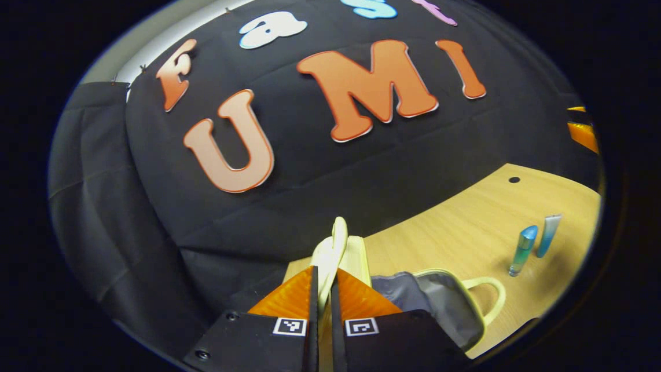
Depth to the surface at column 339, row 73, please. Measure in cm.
Roughly 49.1 centimetres.
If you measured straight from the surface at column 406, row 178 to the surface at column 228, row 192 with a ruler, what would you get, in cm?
About 66.4 centimetres, straight-line.
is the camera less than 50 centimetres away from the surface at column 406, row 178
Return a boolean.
False
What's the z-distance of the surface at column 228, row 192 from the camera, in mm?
Somewhere near 616 millimetres.
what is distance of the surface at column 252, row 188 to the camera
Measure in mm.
The surface at column 252, row 188 sits about 615 millimetres away.
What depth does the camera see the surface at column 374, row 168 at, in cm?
Close to 62.5 centimetres.
